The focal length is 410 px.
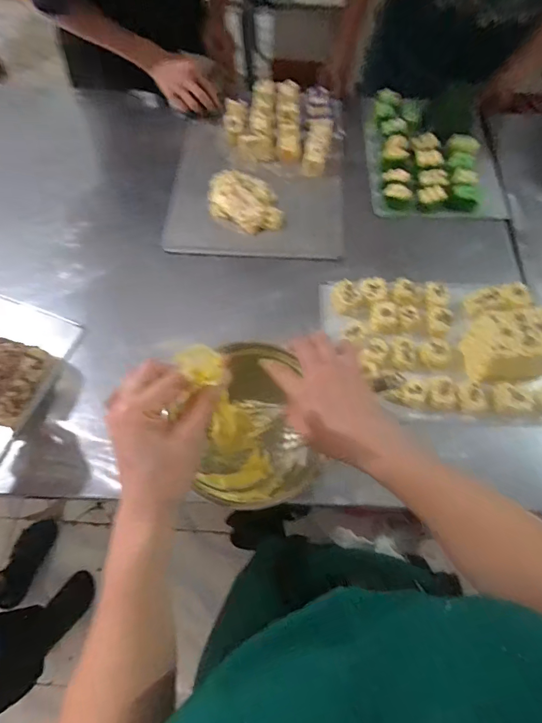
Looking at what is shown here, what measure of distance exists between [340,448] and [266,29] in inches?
101.01

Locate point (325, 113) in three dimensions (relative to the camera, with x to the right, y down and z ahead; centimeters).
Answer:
(11.4, -51.9, 86.0)

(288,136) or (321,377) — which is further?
(288,136)

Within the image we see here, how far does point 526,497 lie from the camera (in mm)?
589

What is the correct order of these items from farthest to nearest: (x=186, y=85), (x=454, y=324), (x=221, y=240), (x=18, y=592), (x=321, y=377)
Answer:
(x=18, y=592)
(x=186, y=85)
(x=221, y=240)
(x=454, y=324)
(x=321, y=377)

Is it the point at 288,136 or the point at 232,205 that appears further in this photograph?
the point at 288,136

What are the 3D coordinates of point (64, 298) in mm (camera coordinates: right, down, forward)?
(-355, -109, 706)

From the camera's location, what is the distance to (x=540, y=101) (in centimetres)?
97.8

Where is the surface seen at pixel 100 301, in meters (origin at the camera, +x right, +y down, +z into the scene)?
(-0.293, -0.103, 0.707)

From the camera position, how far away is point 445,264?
82.2cm

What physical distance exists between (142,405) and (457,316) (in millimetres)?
586

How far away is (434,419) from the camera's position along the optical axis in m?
0.614

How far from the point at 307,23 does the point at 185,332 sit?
2.052 metres

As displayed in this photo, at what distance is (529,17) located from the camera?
85.7 cm

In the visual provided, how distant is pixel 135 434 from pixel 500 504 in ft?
0.934

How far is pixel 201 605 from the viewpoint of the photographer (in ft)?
3.773

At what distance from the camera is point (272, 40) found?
217.2 cm

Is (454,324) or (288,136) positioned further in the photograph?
(288,136)

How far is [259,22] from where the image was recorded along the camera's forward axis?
2.187m

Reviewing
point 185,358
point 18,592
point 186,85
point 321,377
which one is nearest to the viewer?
point 185,358

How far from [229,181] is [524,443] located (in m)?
0.670

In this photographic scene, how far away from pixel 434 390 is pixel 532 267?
36.2cm

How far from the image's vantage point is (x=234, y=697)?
8.91 inches
